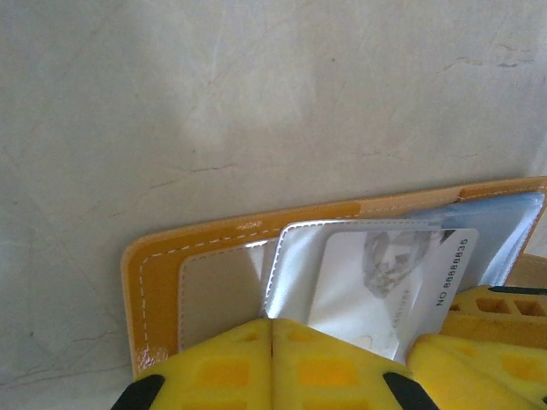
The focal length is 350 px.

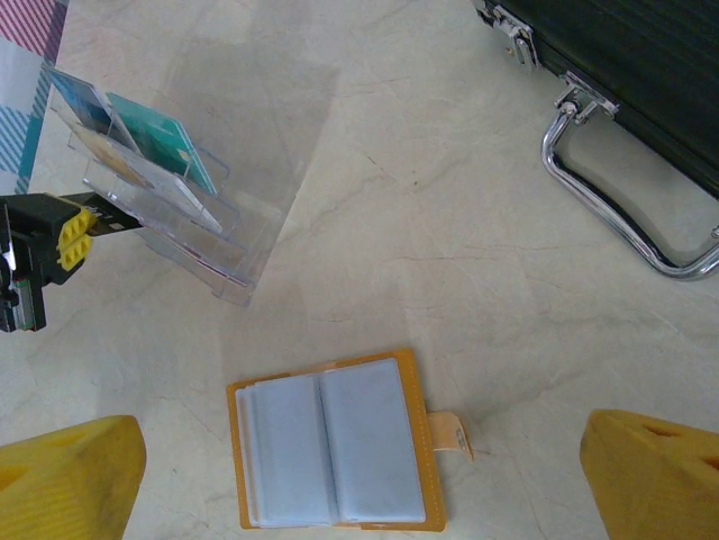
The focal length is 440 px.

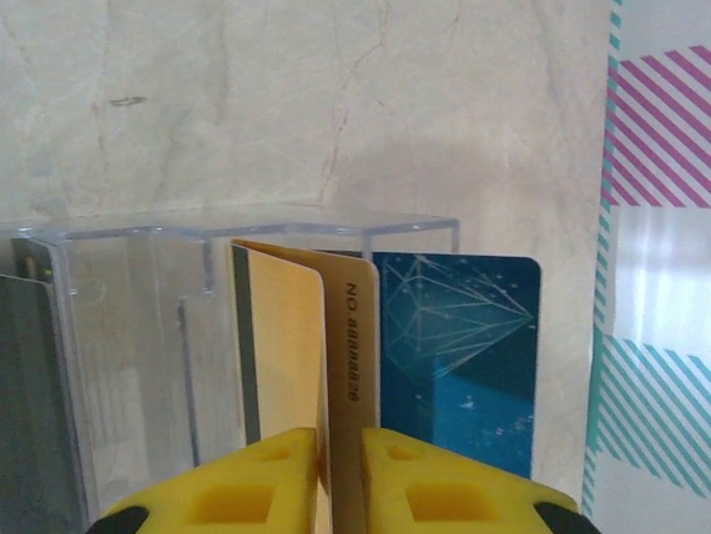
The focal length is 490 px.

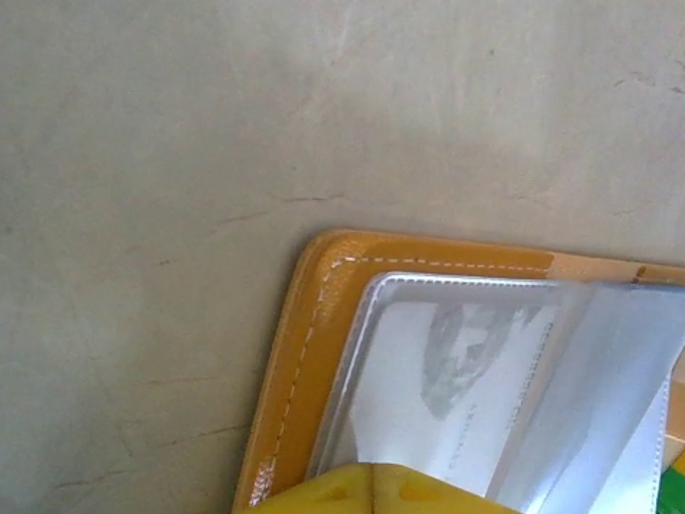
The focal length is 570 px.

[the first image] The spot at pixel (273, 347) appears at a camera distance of 2.9 inches.
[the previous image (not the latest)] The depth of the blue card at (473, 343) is 4.0 inches.
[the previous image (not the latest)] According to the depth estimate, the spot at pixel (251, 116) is 6.9 inches from the camera.
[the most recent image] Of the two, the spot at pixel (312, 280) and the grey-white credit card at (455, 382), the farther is the grey-white credit card at (455, 382).
